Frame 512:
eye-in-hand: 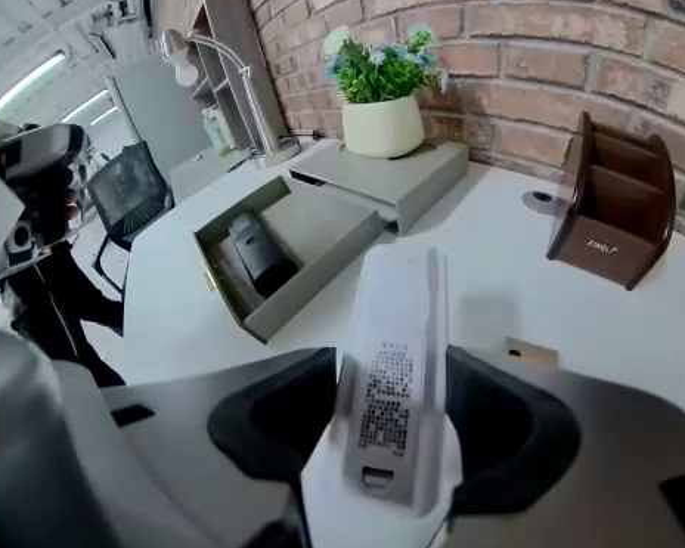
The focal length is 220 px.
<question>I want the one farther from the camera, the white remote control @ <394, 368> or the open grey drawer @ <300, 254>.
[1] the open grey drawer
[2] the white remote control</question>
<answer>1</answer>
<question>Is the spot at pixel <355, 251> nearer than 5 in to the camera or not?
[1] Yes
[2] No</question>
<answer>2</answer>
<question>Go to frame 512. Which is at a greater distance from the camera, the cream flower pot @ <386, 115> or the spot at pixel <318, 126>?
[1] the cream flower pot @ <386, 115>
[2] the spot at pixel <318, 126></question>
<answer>2</answer>
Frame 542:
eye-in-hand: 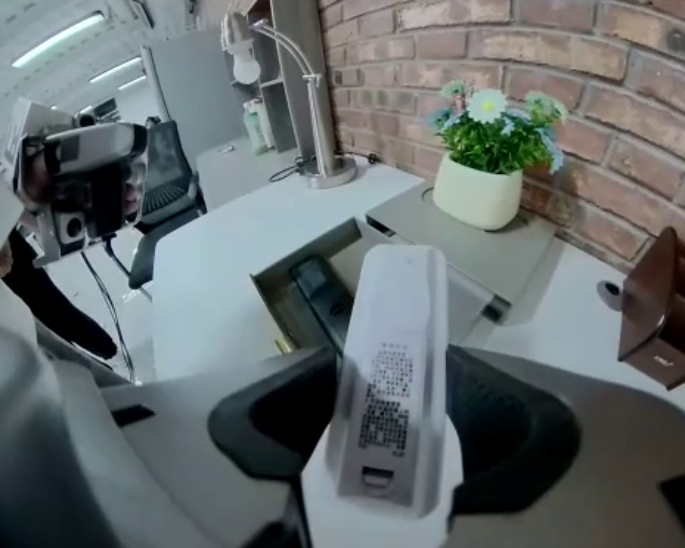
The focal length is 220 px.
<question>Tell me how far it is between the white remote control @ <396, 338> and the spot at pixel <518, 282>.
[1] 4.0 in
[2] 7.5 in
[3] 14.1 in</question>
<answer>2</answer>
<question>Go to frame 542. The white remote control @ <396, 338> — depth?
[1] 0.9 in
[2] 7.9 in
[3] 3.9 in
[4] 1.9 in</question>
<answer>3</answer>
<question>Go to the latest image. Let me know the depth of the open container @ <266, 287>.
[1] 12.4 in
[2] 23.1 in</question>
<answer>1</answer>
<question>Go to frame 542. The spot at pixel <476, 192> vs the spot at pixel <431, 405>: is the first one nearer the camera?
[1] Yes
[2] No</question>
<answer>2</answer>
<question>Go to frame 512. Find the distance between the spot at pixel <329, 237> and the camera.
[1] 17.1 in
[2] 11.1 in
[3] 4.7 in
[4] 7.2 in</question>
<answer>2</answer>
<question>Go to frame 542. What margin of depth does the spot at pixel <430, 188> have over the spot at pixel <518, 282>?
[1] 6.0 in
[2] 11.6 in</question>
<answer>1</answer>
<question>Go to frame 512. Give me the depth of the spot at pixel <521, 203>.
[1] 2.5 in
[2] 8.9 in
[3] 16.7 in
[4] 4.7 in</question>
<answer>2</answer>
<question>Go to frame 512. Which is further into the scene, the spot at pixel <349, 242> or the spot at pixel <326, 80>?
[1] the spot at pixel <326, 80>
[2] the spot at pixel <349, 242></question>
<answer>1</answer>
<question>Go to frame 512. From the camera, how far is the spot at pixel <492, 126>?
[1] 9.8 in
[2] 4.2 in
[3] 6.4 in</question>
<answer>1</answer>
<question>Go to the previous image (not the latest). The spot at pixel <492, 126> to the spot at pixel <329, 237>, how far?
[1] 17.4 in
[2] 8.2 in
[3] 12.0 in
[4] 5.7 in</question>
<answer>3</answer>
